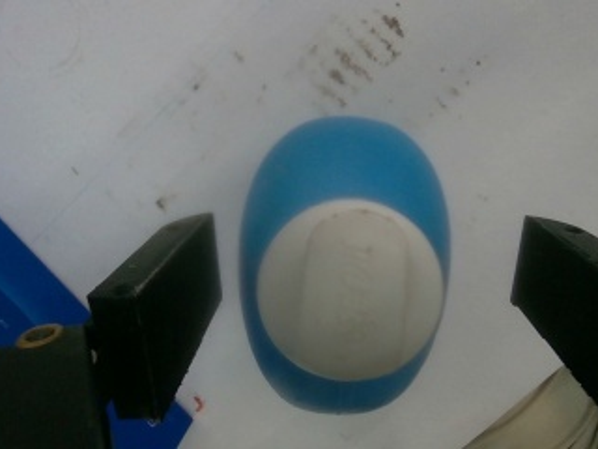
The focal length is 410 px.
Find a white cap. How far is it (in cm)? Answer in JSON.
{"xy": [352, 285], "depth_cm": 6.1}
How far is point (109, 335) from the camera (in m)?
0.070
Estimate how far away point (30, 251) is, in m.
0.258
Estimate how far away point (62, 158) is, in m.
0.253
